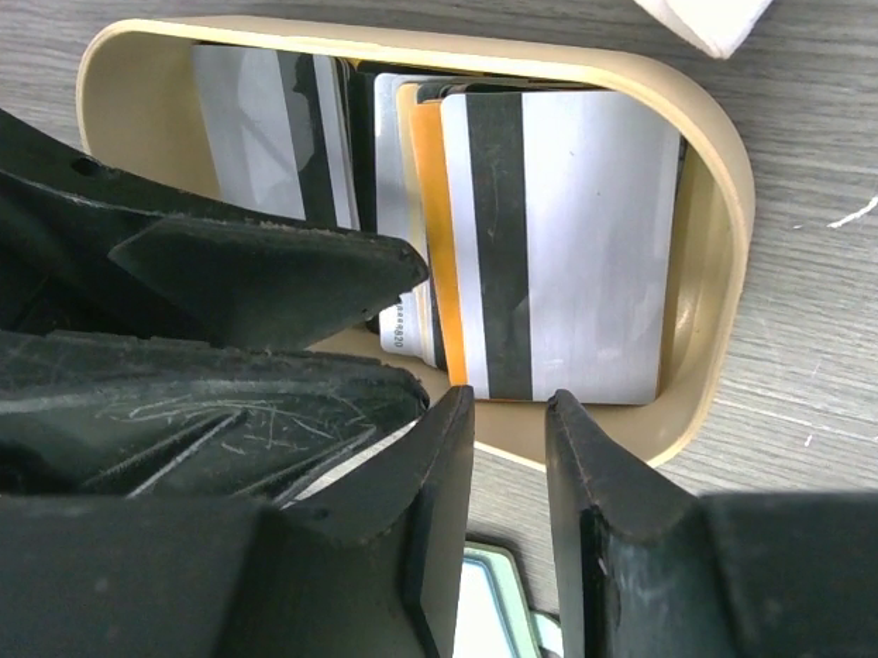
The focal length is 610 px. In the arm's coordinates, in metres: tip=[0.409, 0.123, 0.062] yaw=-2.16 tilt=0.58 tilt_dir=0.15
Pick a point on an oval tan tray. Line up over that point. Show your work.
Oval tan tray: at (137, 93)
Spot straight below the gripper: (540, 359)
Offset right in the image ~ -0.125 m
Offset up in the image ~ 0.065 m
Image right, in the arm's axes = (cos(yaw), sin(yaw)) = (cos(-2.16), sin(-2.16)) = (-0.556, -0.831)
Image up, in the arm's axes = (-sin(yaw), cos(yaw)) = (0.831, -0.556)
Move = offset right * image right + offset up * image up = -0.125 * (-0.556, -0.831) + 0.065 * (0.831, -0.556) = (0.124, 0.068) m
Target = tip + move = (0.409, 0.123) + (0.124, 0.068) = (0.533, 0.191) m
Distance to move = sqrt(0.124**2 + 0.068**2) = 0.141 m
Lined up before the move (within 0.02 m)? 0.141 >= 0.02, so no
